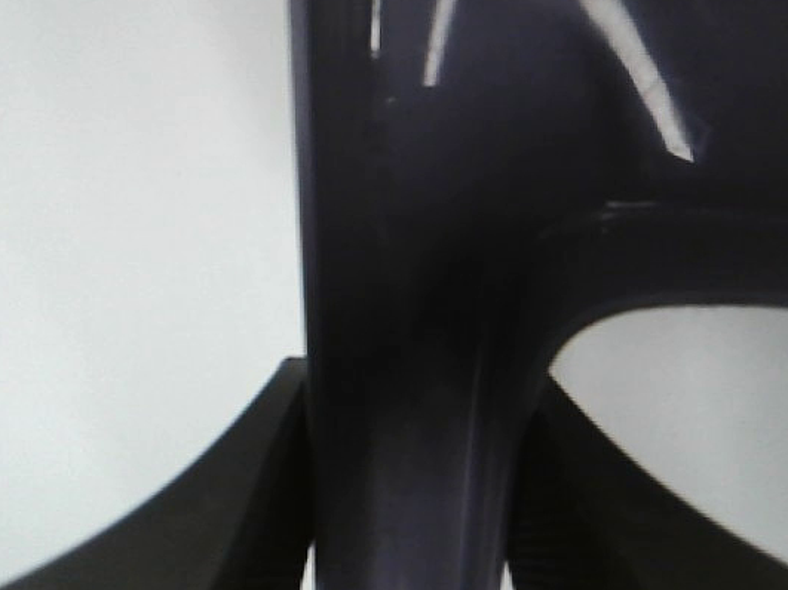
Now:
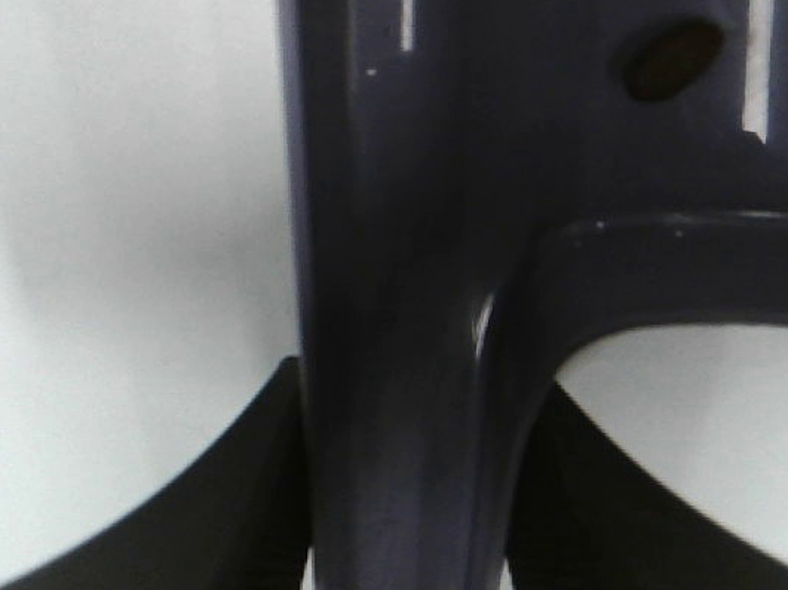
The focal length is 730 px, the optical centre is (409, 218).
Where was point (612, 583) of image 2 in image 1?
on the gripper
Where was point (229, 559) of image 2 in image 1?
on the gripper
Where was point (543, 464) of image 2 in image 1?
on the gripper
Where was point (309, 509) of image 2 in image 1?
on the gripper
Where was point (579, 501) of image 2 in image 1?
on the gripper
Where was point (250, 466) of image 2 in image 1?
on the gripper
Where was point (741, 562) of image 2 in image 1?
on the gripper
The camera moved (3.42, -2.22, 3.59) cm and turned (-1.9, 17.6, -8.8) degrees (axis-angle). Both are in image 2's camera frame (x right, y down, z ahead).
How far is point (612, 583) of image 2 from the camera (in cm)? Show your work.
Same point in image 1: it moves with the camera, so can't triangulate
Depth by eye ≈ 6.5 cm
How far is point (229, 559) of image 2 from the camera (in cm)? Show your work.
Same point in image 1: it moves with the camera, so can't triangulate
Depth by eye ≈ 6.5 cm
